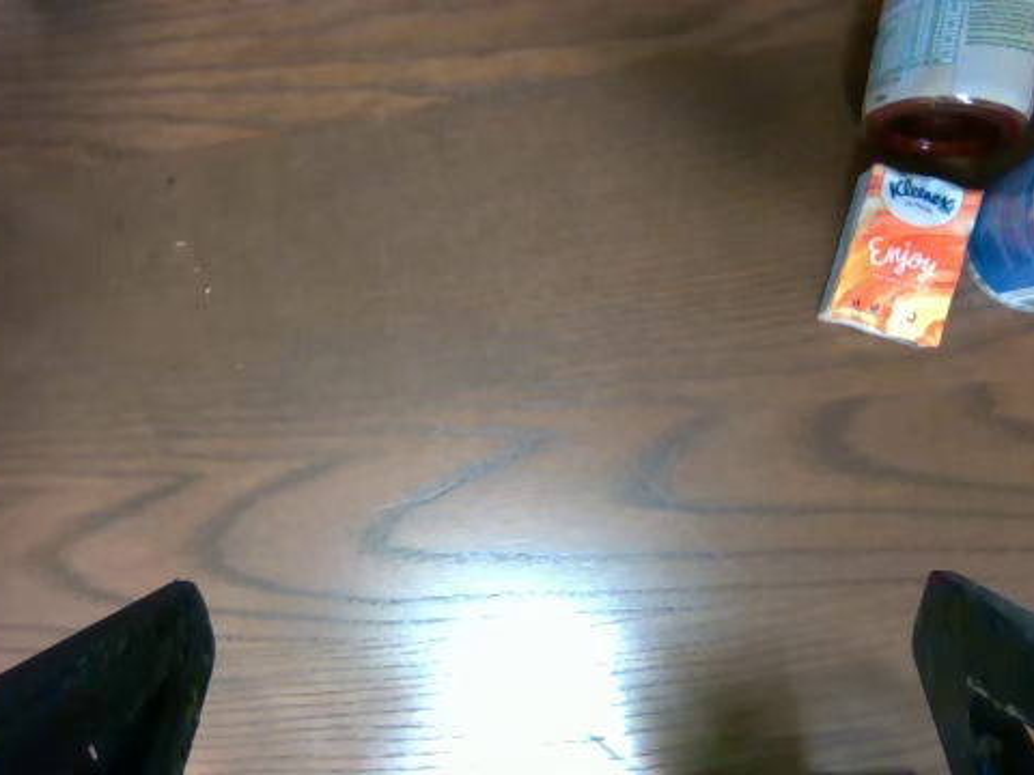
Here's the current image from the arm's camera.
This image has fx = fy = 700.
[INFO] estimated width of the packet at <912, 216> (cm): 5.3
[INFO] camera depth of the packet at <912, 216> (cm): 31.0
